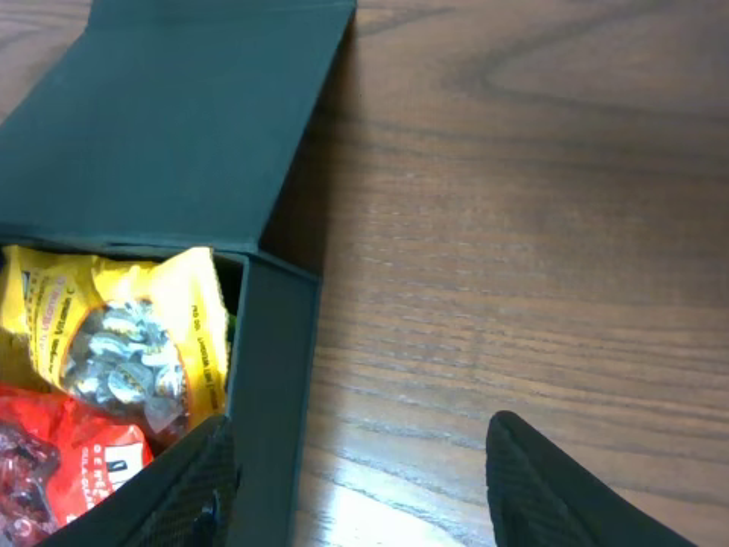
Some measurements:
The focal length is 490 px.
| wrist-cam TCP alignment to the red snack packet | Left 0.142 m / down 0.099 m. |
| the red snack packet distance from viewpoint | 0.224 m. |
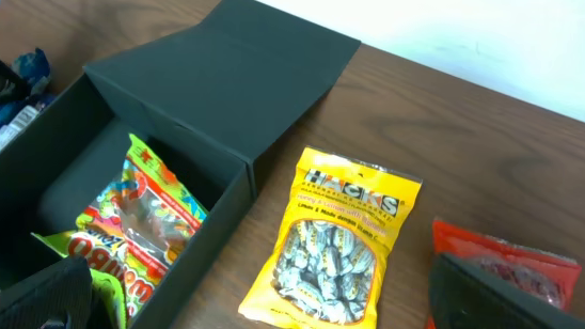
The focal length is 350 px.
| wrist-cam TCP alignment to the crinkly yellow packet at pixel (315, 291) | Right 0.049 m / down 0.148 m. |
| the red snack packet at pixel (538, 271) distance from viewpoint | 0.272 m. |
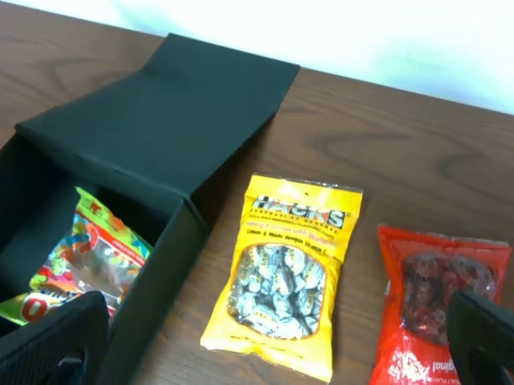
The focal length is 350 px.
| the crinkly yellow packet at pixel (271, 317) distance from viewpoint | 0.289 m. |
